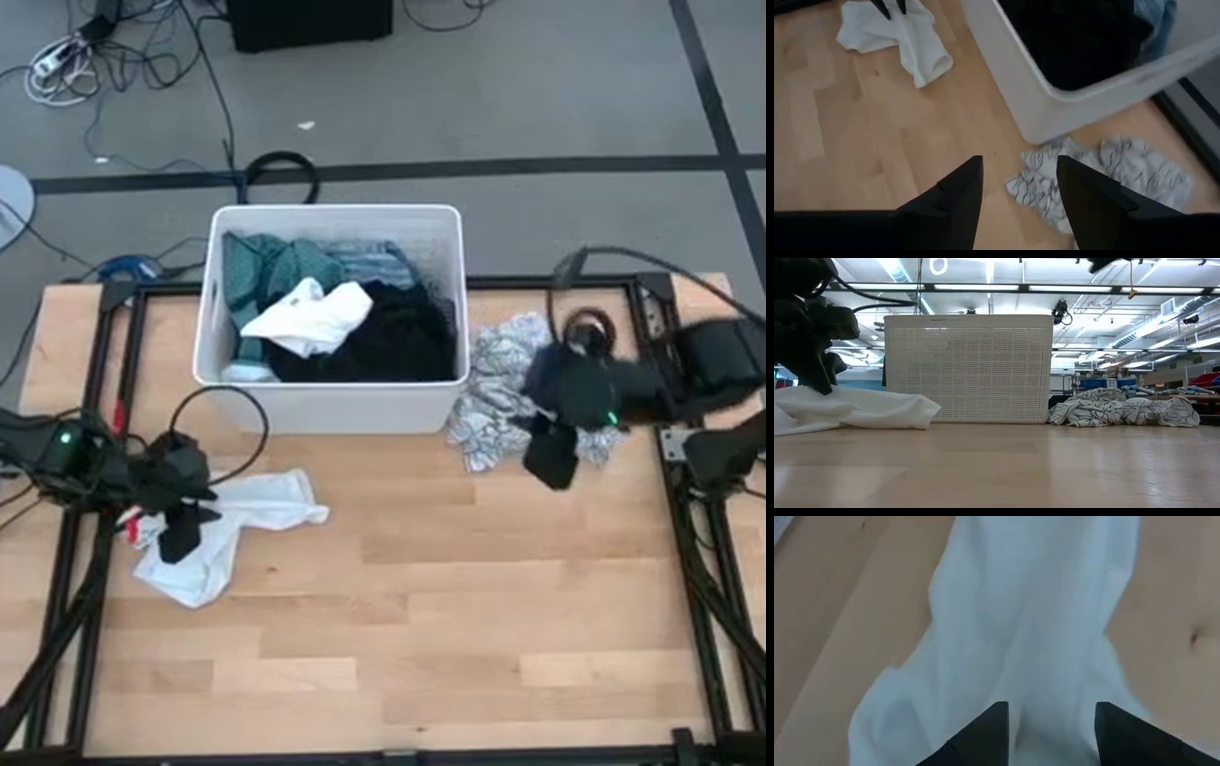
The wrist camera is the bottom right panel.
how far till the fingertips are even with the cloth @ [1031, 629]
4.5 cm
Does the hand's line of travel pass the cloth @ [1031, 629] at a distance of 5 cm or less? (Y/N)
Y
